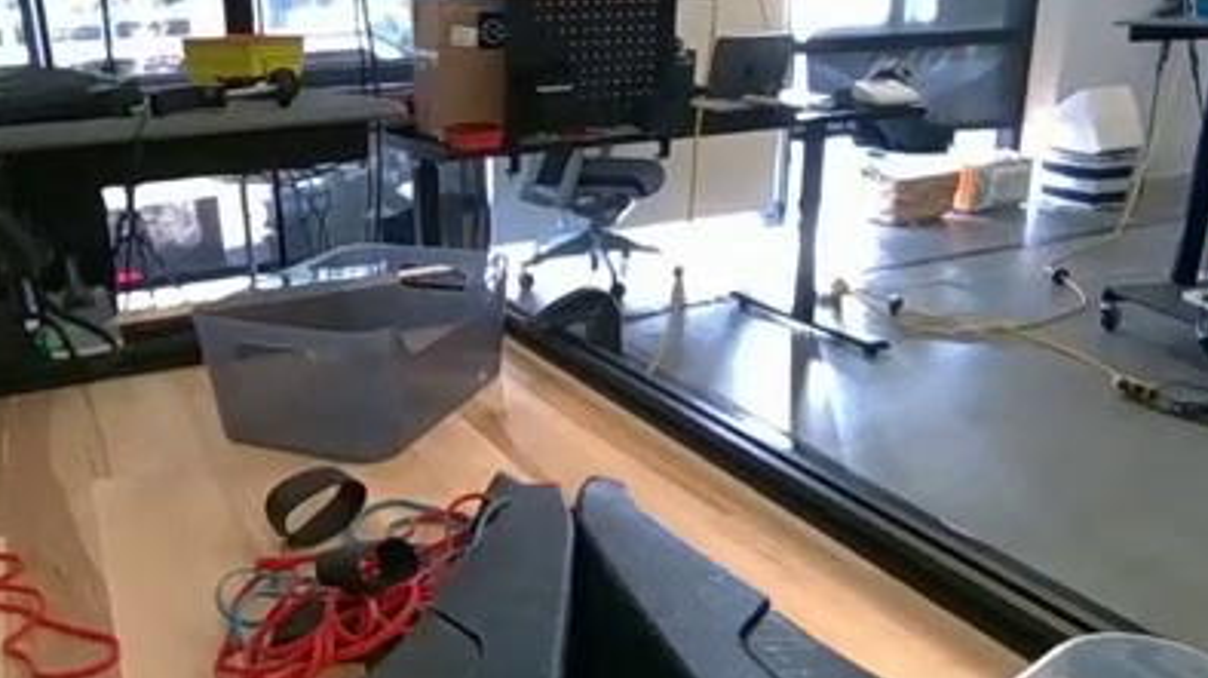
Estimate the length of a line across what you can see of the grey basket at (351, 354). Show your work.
Physical size ~ 19.2 cm
Edges: (203, 354), (498, 354)
Size in the image = 498 - 203 = 295 px
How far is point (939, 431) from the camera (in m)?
2.663
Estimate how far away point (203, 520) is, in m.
0.512
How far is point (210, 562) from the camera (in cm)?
47.2
